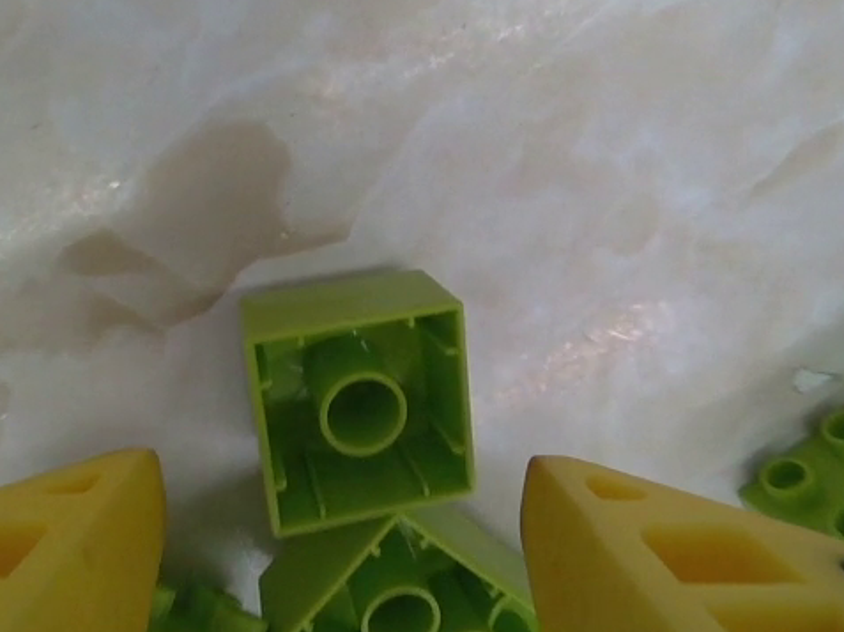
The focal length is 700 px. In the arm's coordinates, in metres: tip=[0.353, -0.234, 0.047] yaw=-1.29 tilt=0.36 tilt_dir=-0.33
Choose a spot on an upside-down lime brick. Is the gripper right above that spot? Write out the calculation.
Upside-down lime brick: pixel (356, 395)
Spot straight below the gripper: (326, 446)
Offset right in the picture ≈ 0.005 m
Offset up in the picture ≈ 0.006 m
Picture right, in the arm's axes = (cos(yaw), sin(yaw)) = (cos(-1.29), sin(-1.29)) = (0.277, -0.961)
Picture up, in the arm's axes = (-sin(yaw), cos(yaw)) = (0.961, 0.277)
Move = offset right × picture right + offset up × picture up = 0.005 × (0.277, -0.961) + 0.006 × (0.961, 0.277) = (0.007, -0.003) m
Target = tip + move = (0.353, -0.234) + (0.007, -0.003) = (0.360, -0.237) m
Distance to move = √(0.007² + (-0.003)²) = 0.008 m
Lined up (within 0.02 m)? 0.008 < 0.02, so yes
